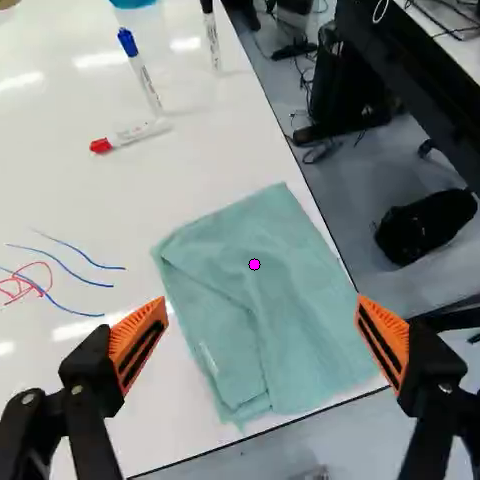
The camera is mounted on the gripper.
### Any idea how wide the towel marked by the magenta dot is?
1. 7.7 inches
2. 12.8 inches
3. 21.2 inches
1.

